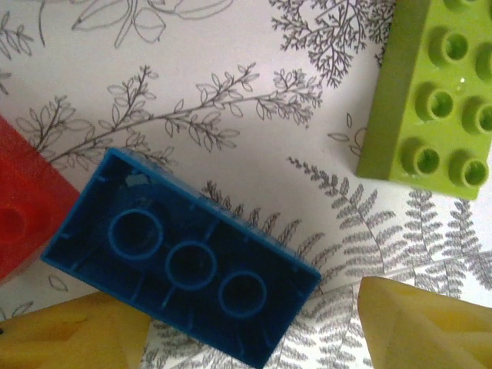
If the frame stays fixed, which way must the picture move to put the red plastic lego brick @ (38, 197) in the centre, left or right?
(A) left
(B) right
B
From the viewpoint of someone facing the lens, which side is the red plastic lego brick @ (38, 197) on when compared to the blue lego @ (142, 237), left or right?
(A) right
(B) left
A
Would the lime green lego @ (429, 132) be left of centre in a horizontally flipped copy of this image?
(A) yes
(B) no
A
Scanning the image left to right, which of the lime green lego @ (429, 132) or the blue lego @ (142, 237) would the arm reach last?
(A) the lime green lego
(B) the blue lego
A
